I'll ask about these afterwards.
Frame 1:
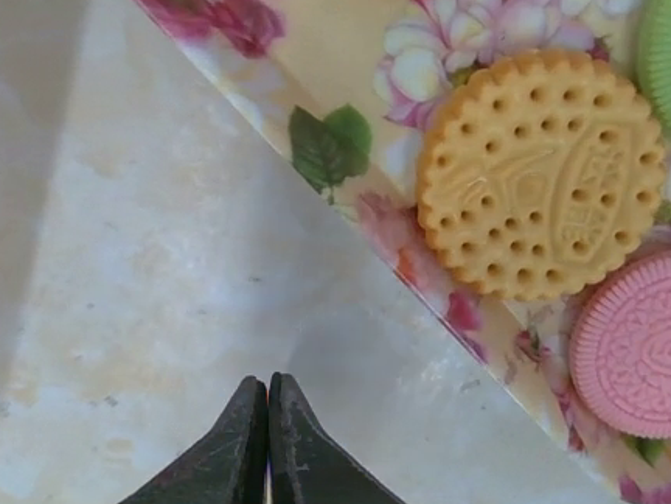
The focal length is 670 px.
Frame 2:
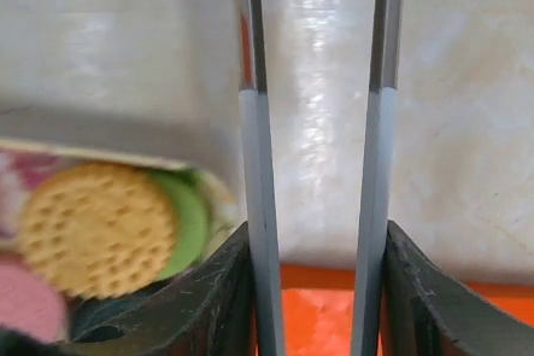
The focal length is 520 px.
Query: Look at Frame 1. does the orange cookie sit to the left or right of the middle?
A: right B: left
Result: A
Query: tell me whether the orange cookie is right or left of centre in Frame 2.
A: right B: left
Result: B
